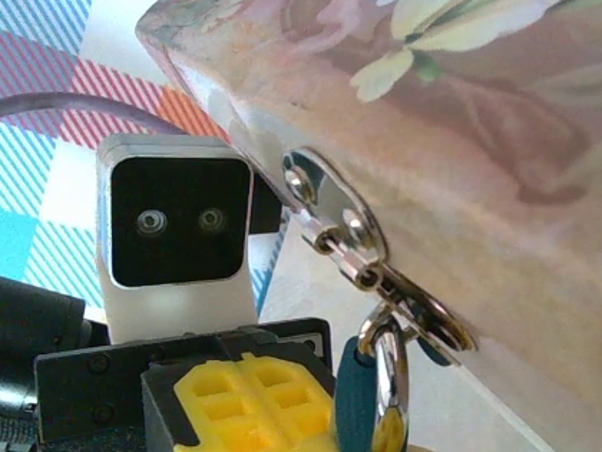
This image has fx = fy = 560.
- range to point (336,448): 83 mm
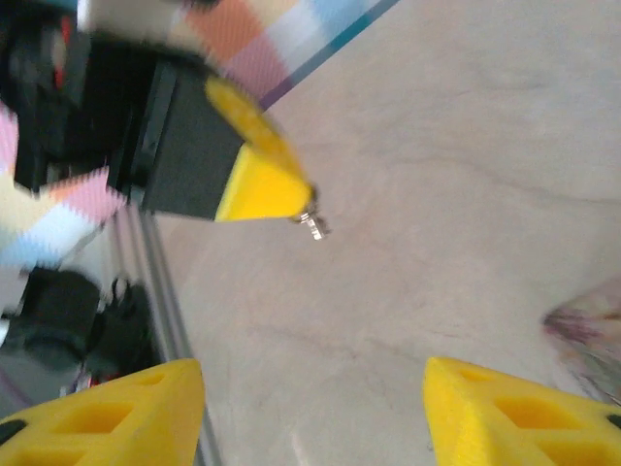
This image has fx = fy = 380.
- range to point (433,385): 86 mm
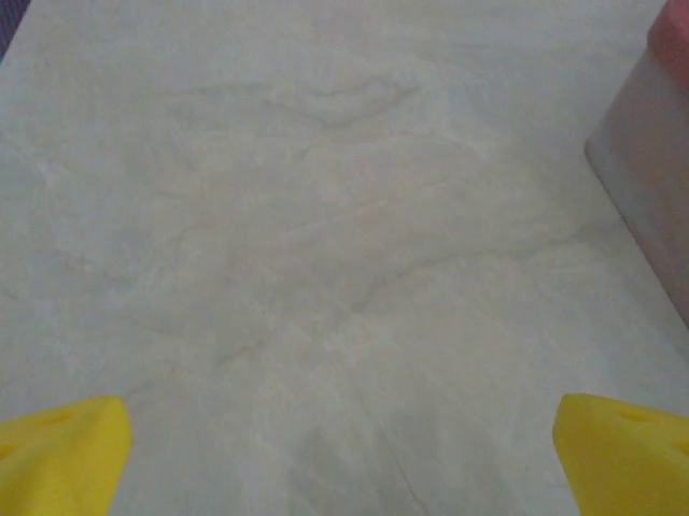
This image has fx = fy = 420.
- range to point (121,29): 330 mm
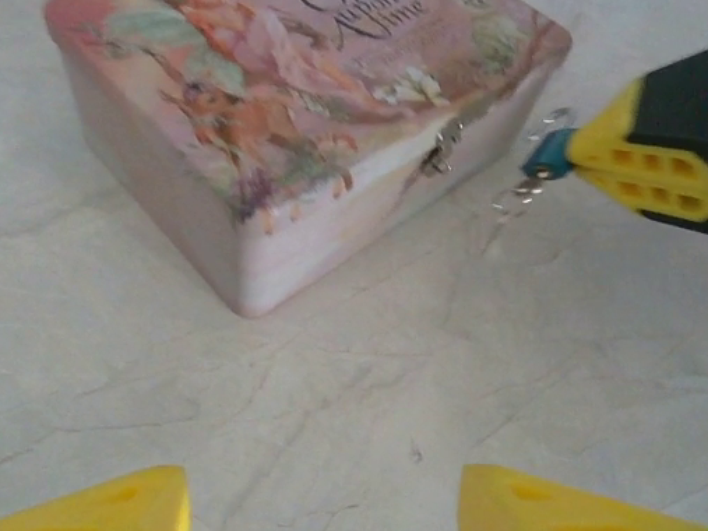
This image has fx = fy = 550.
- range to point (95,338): 260 mm
